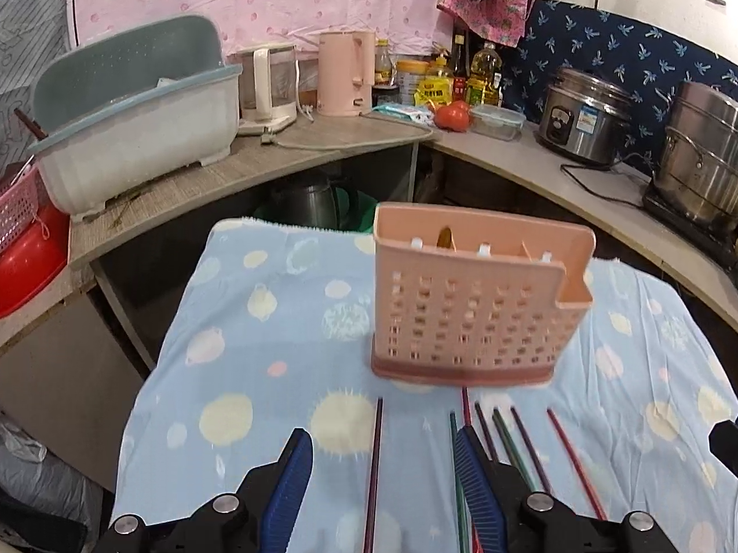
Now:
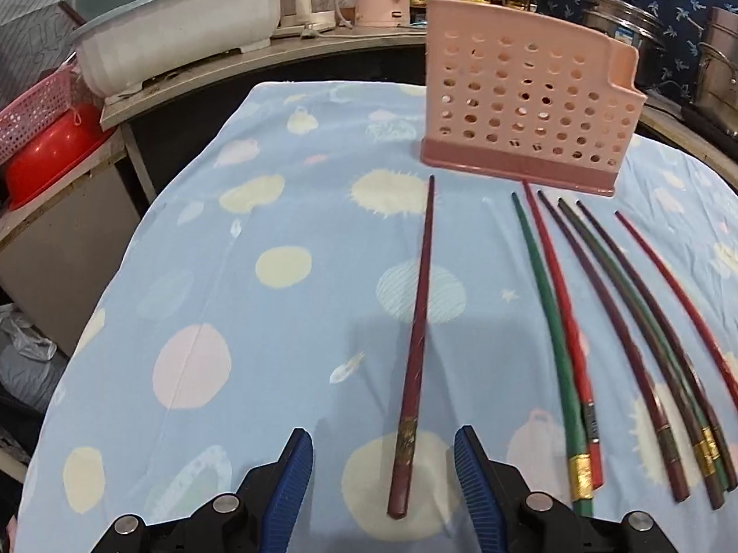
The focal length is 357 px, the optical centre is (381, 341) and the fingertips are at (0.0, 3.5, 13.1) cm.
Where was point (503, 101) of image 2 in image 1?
[447, 329]
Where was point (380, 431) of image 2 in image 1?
out of view
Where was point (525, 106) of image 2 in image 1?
[469, 332]
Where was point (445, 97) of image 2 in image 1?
[392, 326]
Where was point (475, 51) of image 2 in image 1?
[421, 289]
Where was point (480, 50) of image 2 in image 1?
[426, 289]
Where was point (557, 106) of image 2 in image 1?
[500, 329]
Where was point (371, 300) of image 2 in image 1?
[332, 537]
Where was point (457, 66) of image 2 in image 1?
[404, 301]
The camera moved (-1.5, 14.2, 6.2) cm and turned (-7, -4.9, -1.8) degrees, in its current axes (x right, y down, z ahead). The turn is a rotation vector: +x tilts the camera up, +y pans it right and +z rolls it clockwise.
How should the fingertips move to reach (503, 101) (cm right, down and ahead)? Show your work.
In image 1: (447, 329)
Lens distortion: too large to triangulate
Depth ≈ 21.4 cm
Right of the camera ≈ 9.2 cm
Down from the camera ≈ -18.2 cm
Offset = (right, down, depth) − fingertips = (9.2, -18.2, 21.4) − (0.0, 3.5, 13.1) = (9.2, -21.7, 8.3) cm
Between the fingers? no
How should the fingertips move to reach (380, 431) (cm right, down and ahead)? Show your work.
In image 1: out of view, so can't triangulate
Depth ≈ 14.4 cm
Right of the camera = (x − centre x) × depth / focal length = (380 − 381) × 14.4 / 357 = 0.0 cm
Down from the camera = (y − centre y) × depth / focal length = (431 − 341) × 14.4 / 357 = 3.6 cm
Offset = (right, down, depth) − fingertips = (0.0, 3.6, 14.4) − (0.0, 3.5, 13.1) = (0.0, 0.1, 1.3) cm
Between the fingers? maybe
